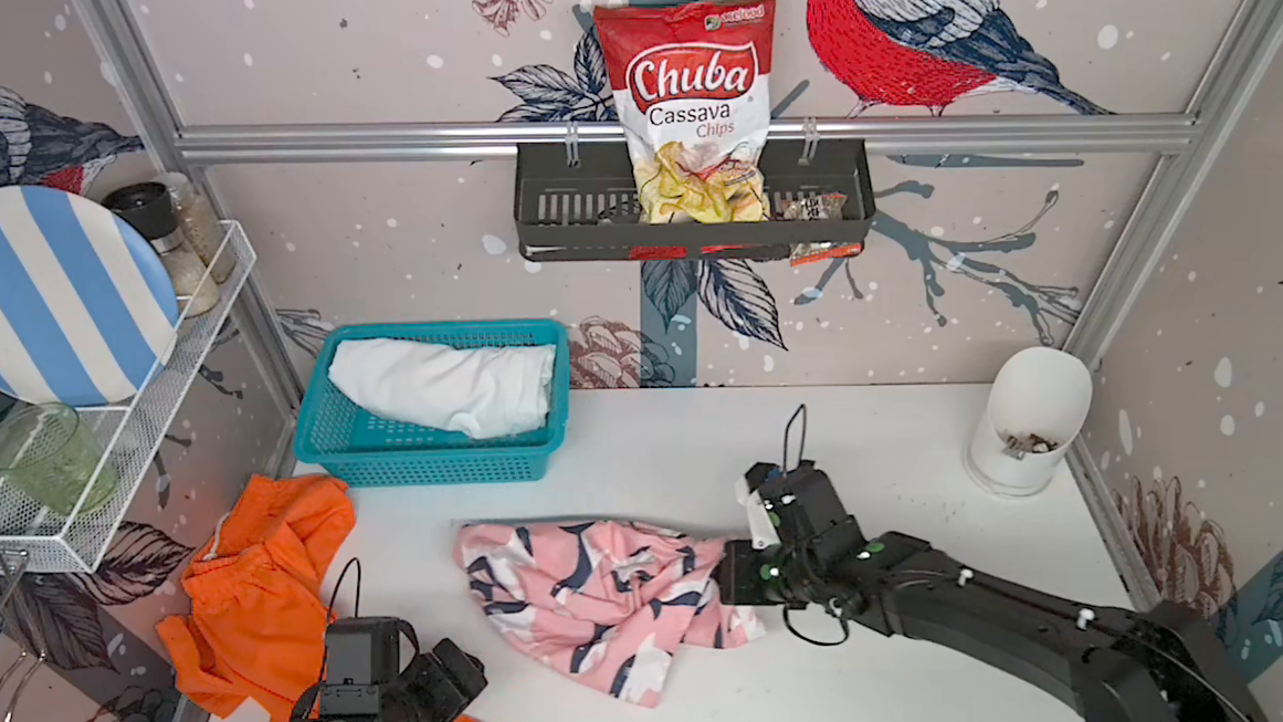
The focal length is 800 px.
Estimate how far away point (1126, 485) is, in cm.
112.4
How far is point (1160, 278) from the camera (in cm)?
105.3
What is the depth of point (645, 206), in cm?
89.7
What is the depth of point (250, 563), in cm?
98.2
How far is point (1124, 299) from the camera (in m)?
1.115
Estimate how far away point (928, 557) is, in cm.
65.0
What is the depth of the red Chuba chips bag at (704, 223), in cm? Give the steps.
Physical span ≈ 13.6 cm
Edges: (643, 227), (766, 219)
Span in pixels = √((766 - 643)² + (227 - 219)²) = 123 px
Depth = focal length · physical span / span in pixels = 800 · 13.6 / 123 = 88.5 cm
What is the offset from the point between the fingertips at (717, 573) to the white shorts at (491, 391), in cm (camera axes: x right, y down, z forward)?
-30.1, -22.6, 23.5
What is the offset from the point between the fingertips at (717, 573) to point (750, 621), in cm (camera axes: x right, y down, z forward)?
3.4, 5.0, -2.5
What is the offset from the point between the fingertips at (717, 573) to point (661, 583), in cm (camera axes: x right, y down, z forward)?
-6.4, 1.3, 1.0
